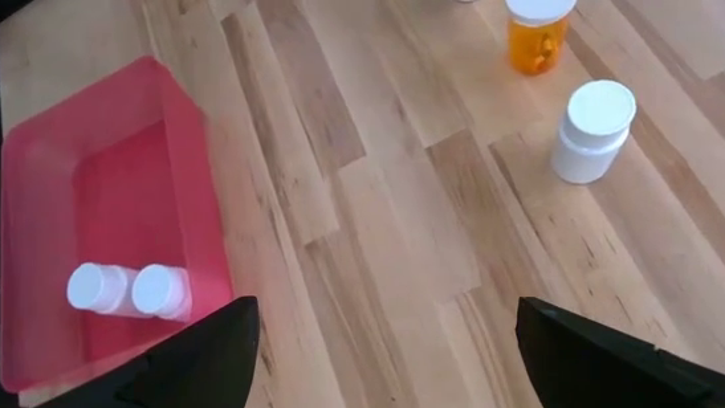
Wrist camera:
Of the two upright gridlines in a rule-of-thirds overlay, which one, right or left, is more distant from the white bottle at pixel (603, 106)?
A: right B: left
=> B
In a 1x2 grid whose cells are indexed by decreasing x, which cell contains the orange bottle at pixel (538, 21), column 0 or column 1?
A: column 1 B: column 0
=> B
If y increases upward from the bottom of the image, is the y of the white cap at pixel (162, 286) minus the y of the white bottle at pixel (603, 106) negative or positive?
A: negative B: positive
=> A
If a spotlight crossed the photo starting at the left edge, would it light the orange bottle at pixel (538, 21) before or after lighting the centre?
A: after B: before
=> A
Imagine arms parked at each side of the frame. Which arm, left or right, would need to stretch less to reach the white cap at pixel (162, 286)?
A: right B: left
=> B
Is the white cap at pixel (162, 286)'s pixel column index in the image lower than the white bottle at pixel (603, 106)'s?
A: yes B: no
=> A
